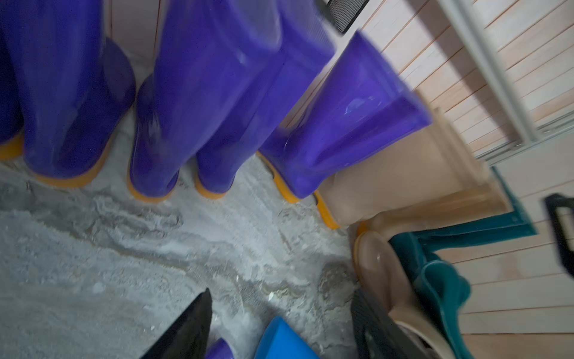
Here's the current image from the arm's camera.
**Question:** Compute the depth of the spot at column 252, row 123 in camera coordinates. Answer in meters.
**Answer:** 0.187 meters

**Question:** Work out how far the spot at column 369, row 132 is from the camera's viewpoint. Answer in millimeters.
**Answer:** 280 millimeters

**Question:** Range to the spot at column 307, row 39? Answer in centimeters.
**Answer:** 12.6 centimeters

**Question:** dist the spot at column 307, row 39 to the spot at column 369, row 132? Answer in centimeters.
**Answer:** 18.9 centimeters

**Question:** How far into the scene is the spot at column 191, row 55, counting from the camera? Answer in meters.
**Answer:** 0.110 meters

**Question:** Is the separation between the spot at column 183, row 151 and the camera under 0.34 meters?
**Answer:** yes

